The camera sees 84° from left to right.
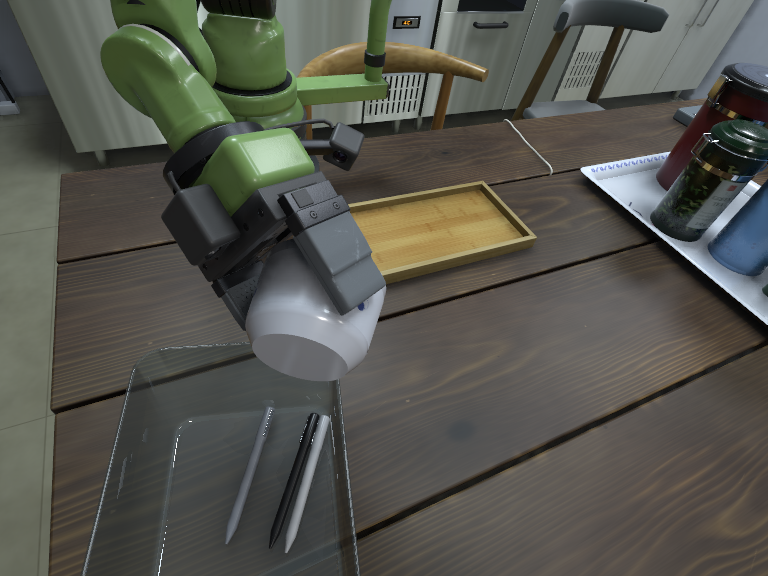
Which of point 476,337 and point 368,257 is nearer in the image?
point 368,257

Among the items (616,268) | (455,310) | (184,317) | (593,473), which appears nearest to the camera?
(593,473)

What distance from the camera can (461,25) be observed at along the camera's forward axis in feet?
6.547

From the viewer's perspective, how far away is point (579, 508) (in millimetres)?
400

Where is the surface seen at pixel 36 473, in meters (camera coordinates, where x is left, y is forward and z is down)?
(0.842, 1.035, 0.450)

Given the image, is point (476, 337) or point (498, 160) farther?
point (498, 160)

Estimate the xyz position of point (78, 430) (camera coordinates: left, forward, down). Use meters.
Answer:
(0.282, 0.394, 0.132)

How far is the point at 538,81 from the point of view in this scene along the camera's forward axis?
1.610 meters

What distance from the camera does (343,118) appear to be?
6.854 ft

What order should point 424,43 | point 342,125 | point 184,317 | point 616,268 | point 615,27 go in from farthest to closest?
point 424,43 > point 615,27 > point 616,268 > point 184,317 > point 342,125

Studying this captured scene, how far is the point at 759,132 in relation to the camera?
58.8cm

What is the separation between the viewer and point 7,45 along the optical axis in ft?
6.553

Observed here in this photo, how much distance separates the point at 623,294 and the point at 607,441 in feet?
0.787

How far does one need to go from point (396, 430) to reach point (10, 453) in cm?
115.9

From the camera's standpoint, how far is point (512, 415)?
457 millimetres

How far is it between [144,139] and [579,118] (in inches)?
65.75

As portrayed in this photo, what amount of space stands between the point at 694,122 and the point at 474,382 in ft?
2.107

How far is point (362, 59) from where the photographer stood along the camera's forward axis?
1.041 meters

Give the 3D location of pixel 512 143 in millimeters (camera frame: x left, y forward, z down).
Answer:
(-259, 862, -292)

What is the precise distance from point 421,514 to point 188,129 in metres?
0.355

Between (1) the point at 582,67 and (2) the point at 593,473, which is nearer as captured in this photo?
(2) the point at 593,473

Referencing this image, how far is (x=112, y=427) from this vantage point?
400 mm

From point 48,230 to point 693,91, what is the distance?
4.026 meters
